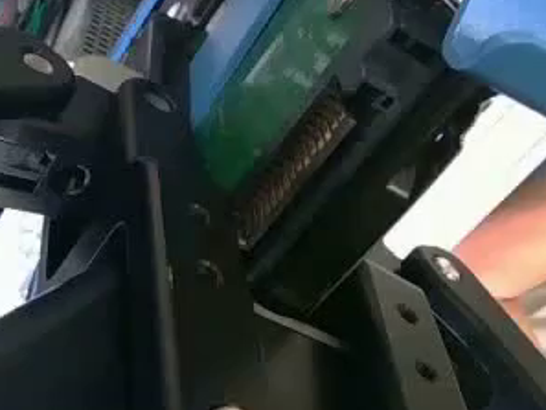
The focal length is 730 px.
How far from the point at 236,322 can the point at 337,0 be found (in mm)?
49

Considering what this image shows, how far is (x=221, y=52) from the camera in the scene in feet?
0.409

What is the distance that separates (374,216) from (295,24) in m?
0.032

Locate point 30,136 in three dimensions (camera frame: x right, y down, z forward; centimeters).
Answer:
(-3.5, -1.0, 10.2)

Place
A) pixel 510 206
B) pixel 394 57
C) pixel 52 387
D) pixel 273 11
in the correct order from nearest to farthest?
1. pixel 52 387
2. pixel 394 57
3. pixel 273 11
4. pixel 510 206

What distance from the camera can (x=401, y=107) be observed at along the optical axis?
96mm

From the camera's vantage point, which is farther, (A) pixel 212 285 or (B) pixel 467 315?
(B) pixel 467 315

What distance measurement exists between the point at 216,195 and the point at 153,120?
0.020 m

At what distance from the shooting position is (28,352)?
72mm

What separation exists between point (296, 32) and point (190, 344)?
0.055 meters

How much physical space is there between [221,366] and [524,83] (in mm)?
49

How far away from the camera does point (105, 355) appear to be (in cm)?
7.7

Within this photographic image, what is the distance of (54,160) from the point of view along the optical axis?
10.6 cm

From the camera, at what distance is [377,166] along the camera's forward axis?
0.326ft

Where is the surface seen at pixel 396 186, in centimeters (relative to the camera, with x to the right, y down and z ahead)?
(1.6, -0.3, 10.2)

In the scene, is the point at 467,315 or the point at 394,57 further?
the point at 467,315

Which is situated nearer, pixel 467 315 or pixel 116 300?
pixel 116 300

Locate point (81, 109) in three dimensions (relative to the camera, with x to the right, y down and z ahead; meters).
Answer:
(-0.030, -0.015, 0.111)

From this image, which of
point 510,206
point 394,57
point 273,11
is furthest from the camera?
point 510,206

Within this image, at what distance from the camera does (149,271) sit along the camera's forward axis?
0.081m

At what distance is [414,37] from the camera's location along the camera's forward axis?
92 millimetres

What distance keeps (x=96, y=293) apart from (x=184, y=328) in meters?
0.013

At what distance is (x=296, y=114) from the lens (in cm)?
10.4
